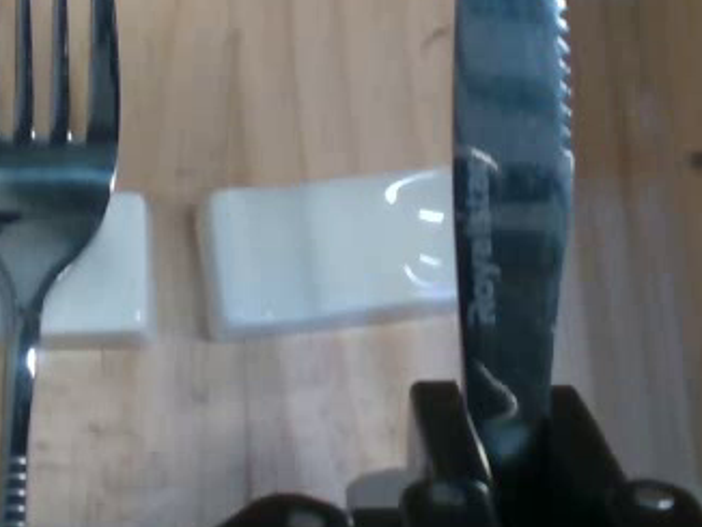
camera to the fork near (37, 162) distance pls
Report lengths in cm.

About 27.1 centimeters from the camera.

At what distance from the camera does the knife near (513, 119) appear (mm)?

167 millimeters or so.

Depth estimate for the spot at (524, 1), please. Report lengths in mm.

The camera is 164 millimeters from the spot at (524, 1).

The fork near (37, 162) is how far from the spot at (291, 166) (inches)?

Somewhere around 2.4 inches.

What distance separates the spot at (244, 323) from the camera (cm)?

Roughly 28.0 centimeters.

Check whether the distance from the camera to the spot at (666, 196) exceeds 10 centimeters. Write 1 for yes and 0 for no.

1

